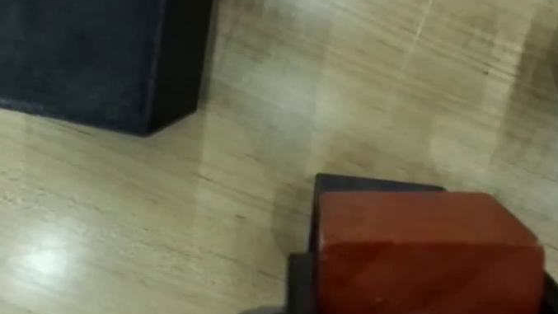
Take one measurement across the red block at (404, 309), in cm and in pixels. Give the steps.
Physical size ≈ 4.9 cm
Edges: (319, 308), (537, 312)
Size in the image = √((537 - 319)² + (312 - 308)²) = 218 px
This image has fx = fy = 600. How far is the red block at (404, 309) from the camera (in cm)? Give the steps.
Depth = focal length · physical size / size in the image = 600 · 4.9 / 218 = 13.5 cm
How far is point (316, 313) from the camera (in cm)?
13.3
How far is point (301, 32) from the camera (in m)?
0.220
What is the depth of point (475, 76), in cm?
22.1
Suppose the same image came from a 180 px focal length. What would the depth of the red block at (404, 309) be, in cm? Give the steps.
Depth = focal length · physical size / size in the image = 180 · 4.9 / 218 = 4.0 cm
